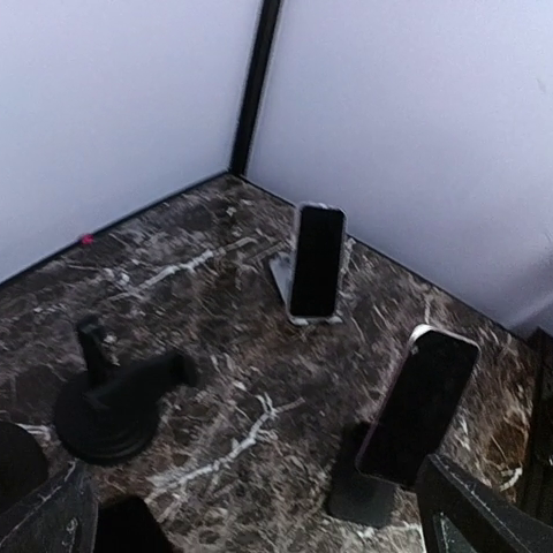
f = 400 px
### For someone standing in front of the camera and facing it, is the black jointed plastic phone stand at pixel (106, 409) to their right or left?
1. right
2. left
1

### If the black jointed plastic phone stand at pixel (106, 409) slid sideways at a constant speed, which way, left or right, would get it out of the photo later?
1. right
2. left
1

